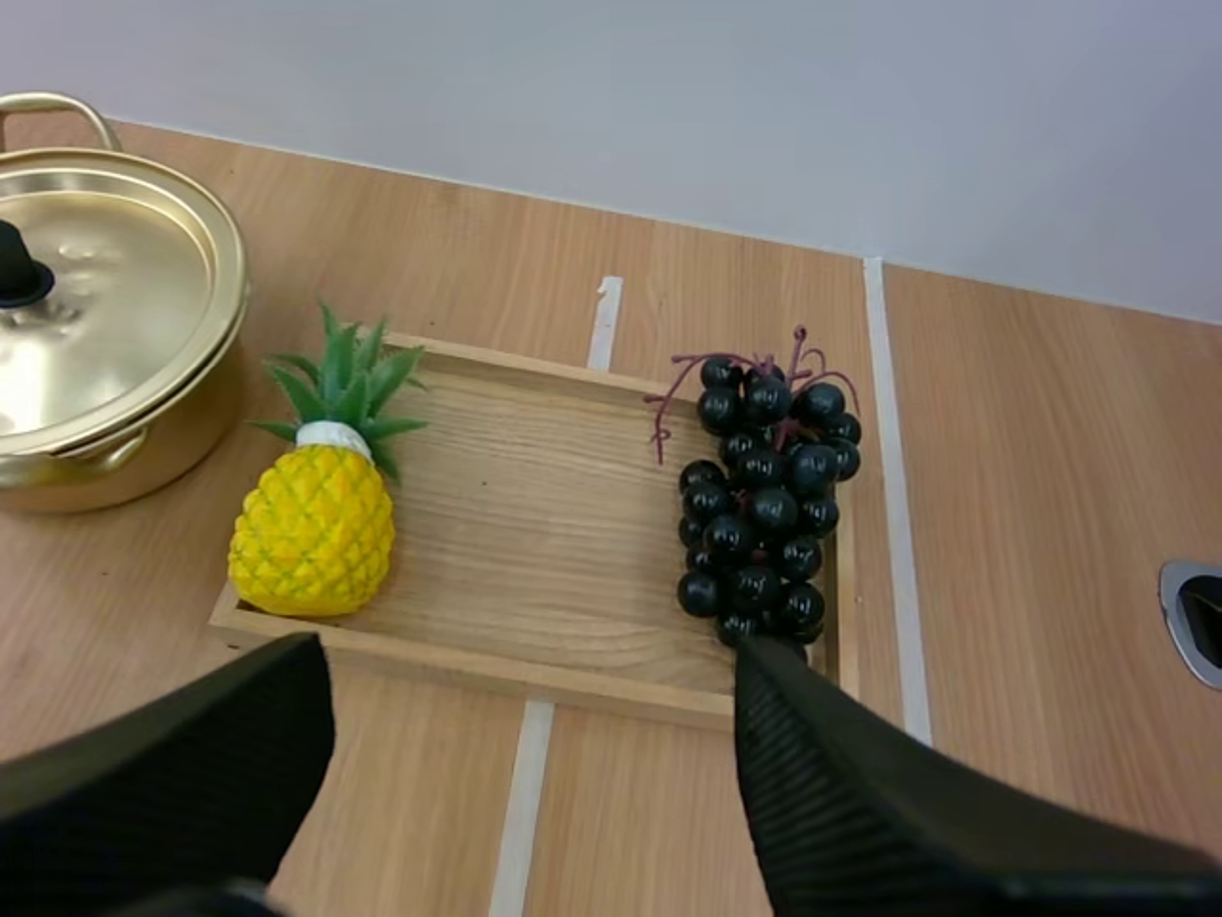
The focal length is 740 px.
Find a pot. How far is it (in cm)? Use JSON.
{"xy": [121, 253], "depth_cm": 31.3}
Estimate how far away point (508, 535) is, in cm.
33.9
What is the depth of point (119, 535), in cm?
32.5
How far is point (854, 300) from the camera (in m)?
0.457
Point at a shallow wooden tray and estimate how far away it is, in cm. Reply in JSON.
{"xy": [537, 568], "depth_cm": 33.2}
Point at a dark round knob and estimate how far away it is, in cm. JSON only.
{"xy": [27, 277], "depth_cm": 28.7}
